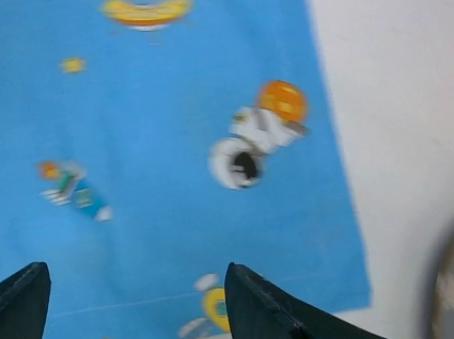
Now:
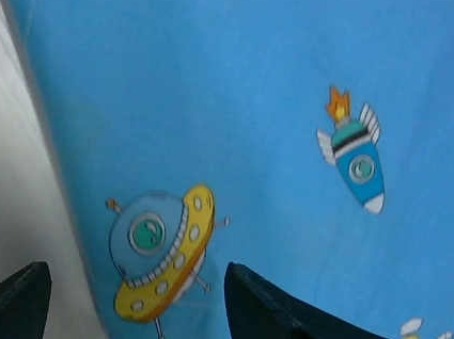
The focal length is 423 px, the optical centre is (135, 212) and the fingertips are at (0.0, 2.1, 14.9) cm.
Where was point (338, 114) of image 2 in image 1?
[50, 175]
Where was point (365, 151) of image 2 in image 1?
[82, 185]
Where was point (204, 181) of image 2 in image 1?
out of view
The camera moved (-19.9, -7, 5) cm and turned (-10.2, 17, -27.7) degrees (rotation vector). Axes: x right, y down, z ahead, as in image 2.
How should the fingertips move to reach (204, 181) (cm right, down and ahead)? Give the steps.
In image 1: out of view, so can't triangulate
Depth by eye: about 16.4 cm
Right of the camera = (x - centre x) * depth / focal length = (204 - 135) * 16.4 / 423 = 2.7 cm
Down from the camera = (y - centre y) * depth / focal length = (181 - 212) * 16.4 / 423 = -1.2 cm
From the fingertips = (right, down, depth) - fingertips = (2.7, -1.2, 16.4) - (0.0, 2.1, 14.9) = (2.7, -3.3, 1.5) cm
Would closing now pinch that exact spot? no
